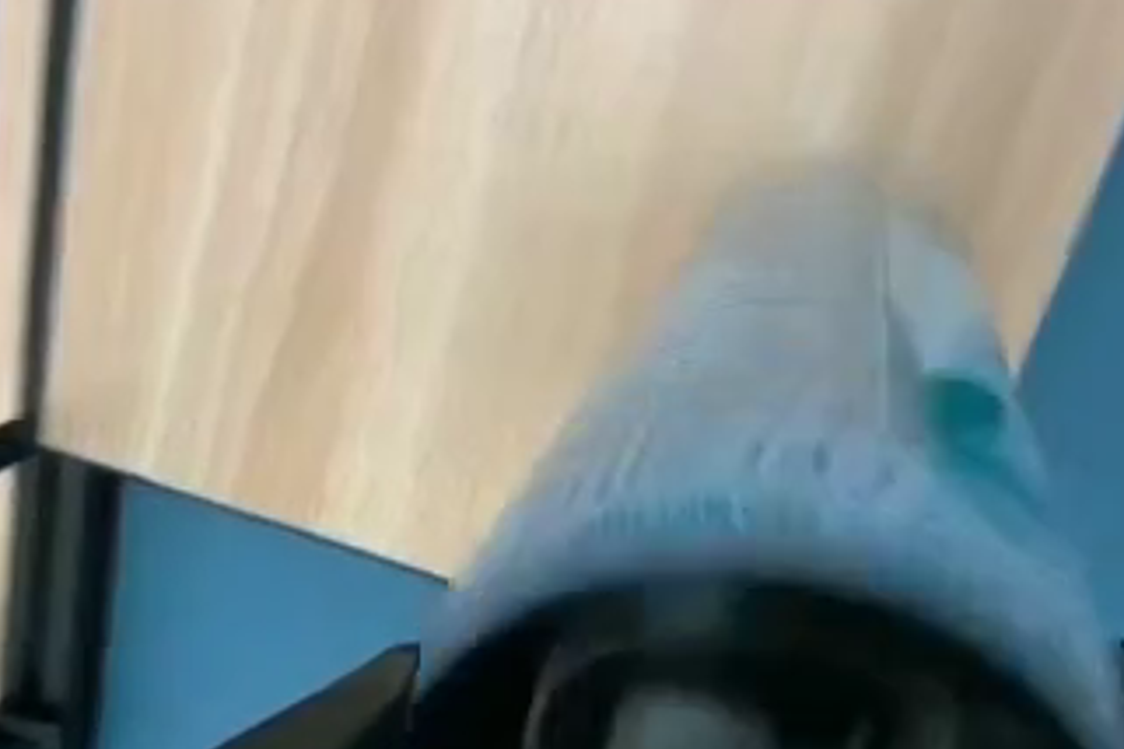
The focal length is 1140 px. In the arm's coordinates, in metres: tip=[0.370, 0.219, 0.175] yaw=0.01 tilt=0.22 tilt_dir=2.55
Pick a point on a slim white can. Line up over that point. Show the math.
Slim white can: at (768, 743)
Going straight down, the gripper lands at: (760, 702)
Gap right in the image: about 0.001 m
Gap up in the image: about 0.001 m
Image right, in the arm's axes = (cos(yaw), sin(yaw)) = (cos(0.01), sin(0.01)) = (1.000, 0.010)
Image up, in the arm's axes = (-sin(yaw), cos(yaw)) = (-0.010, 1.000)
Move = gap right * image right + gap up * image up = 0.001 * (1.000, 0.010) + 0.001 * (-0.010, 1.000) = (0.001, 0.001) m
New position = tip + move = (0.370, 0.219) + (0.001, 0.001) = (0.371, 0.220) m
Distance to move = sqrt(0.001^2 + 0.001^2) = 0.001 m
Already lined up (within 0.02 m)? 0.001 < 0.02, so yes
